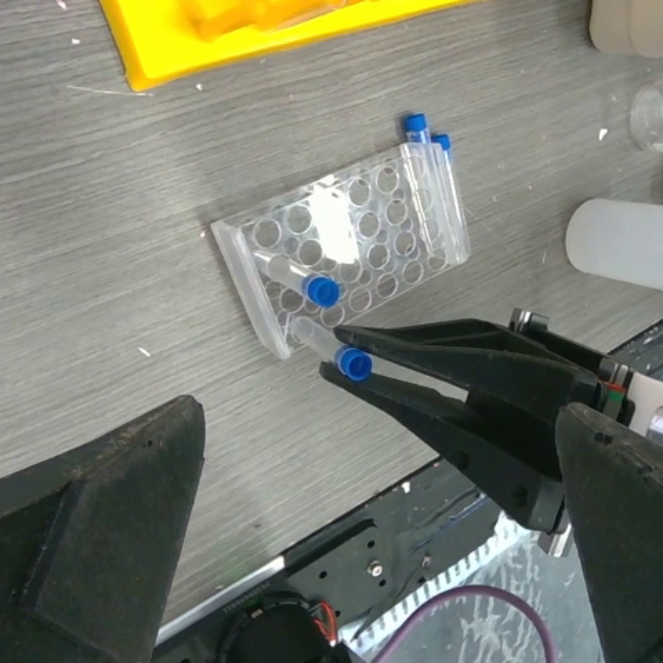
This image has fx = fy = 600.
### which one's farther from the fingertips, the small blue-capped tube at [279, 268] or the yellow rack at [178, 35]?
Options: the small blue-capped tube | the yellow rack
the yellow rack

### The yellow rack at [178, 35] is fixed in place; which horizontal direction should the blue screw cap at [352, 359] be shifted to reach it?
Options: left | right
left

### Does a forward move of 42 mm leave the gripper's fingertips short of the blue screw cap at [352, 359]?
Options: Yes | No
Yes

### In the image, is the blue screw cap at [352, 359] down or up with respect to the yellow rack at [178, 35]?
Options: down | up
down

